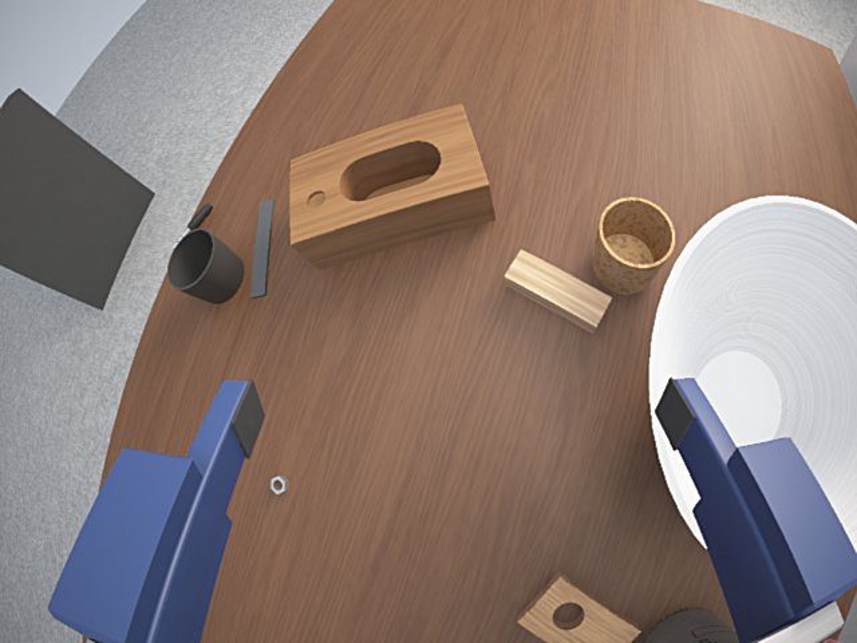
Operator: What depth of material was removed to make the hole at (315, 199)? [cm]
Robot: 0.4 centimetres
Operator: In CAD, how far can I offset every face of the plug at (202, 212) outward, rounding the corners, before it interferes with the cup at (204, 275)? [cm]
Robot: 5.7 centimetres
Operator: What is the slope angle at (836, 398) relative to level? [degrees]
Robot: 61°
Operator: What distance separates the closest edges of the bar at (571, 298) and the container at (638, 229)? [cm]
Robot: 1.1 centimetres
